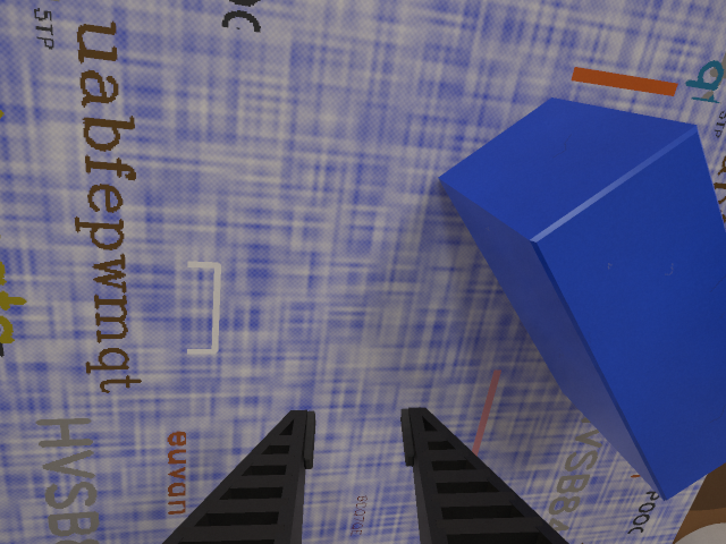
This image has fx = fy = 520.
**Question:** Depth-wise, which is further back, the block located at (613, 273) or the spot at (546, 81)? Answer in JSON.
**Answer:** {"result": "spot at (546, 81)"}

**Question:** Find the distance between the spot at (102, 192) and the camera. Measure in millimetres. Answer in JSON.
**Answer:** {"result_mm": 133}

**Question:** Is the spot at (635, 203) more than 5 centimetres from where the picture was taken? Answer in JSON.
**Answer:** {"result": true}

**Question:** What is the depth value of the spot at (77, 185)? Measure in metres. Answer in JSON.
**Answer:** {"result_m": 0.131}

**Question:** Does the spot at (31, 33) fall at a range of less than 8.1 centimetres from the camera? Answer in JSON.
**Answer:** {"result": false}

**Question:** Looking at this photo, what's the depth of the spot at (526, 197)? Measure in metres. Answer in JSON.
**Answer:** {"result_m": 0.117}

